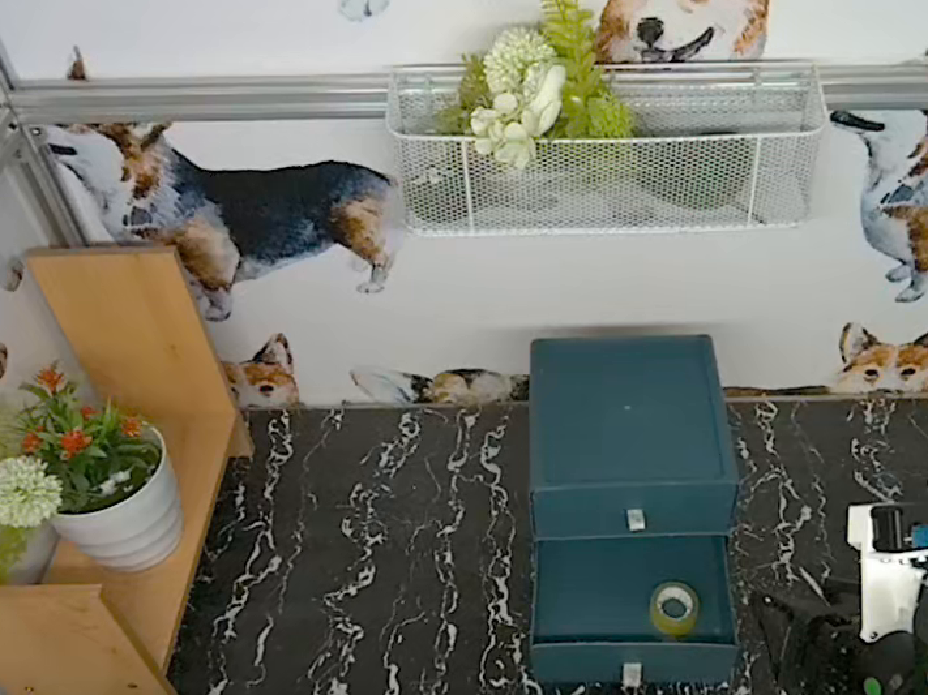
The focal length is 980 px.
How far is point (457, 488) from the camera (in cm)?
115.9
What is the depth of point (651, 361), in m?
0.96
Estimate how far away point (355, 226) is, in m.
1.07
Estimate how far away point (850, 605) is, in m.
0.66
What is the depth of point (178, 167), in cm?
101.4
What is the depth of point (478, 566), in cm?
108.0
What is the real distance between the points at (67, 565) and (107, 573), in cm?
4.3
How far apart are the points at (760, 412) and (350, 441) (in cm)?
51.6
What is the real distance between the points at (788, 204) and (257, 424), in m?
0.70
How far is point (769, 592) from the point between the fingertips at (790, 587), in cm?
4.5
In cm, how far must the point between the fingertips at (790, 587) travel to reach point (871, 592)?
10.5
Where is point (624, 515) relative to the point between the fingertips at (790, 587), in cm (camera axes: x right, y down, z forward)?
-12.2, -5.2, 13.6
